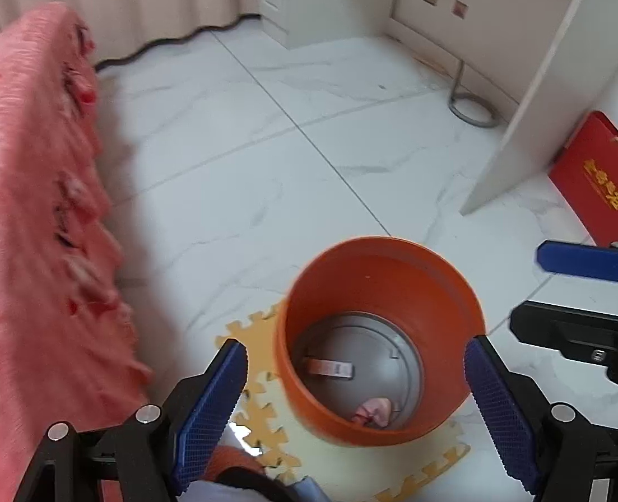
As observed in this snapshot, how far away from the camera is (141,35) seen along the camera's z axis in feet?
4.09

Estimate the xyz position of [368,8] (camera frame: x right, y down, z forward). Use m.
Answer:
(0.232, -1.115, 1.276)

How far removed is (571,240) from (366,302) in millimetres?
753

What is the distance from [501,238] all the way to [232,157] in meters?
0.78

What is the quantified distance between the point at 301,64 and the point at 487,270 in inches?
41.00

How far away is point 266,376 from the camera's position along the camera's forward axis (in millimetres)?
570

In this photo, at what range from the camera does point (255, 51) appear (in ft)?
4.25

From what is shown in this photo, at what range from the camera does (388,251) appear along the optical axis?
39.1cm

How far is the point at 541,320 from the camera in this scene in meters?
0.10

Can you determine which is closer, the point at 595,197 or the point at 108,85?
the point at 595,197

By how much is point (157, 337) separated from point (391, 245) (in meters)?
0.55

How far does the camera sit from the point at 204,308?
709 millimetres

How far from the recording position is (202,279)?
0.74 metres

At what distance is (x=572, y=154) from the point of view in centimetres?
81.7

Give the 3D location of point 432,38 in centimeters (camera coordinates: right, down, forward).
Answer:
(51.5, -95.4, 125.3)

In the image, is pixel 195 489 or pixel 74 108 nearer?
pixel 195 489

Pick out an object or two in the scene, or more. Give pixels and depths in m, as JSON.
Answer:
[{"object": "marble floor", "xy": [256, 166], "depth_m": 0.926}, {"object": "orange bin", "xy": [385, 261], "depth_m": 0.423}, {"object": "red folder", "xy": [609, 180], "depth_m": 0.710}, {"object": "crumpled pink scrap", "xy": [373, 411], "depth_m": 0.510}, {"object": "yellow foam puzzle mat", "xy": [256, 340], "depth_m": 0.610}, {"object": "white desk", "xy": [542, 110], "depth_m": 0.582}]

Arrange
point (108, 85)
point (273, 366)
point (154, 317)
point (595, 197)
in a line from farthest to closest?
point (108, 85) > point (595, 197) > point (154, 317) > point (273, 366)
